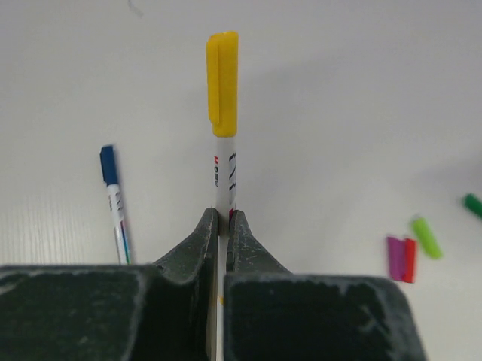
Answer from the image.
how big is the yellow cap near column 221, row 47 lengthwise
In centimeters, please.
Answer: 4.1 cm
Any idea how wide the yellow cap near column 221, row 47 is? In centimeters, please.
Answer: 1.2 cm
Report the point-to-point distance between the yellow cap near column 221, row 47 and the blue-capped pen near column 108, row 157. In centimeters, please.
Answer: 21.0 cm
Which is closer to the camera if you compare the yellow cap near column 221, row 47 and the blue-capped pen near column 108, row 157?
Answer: the yellow cap
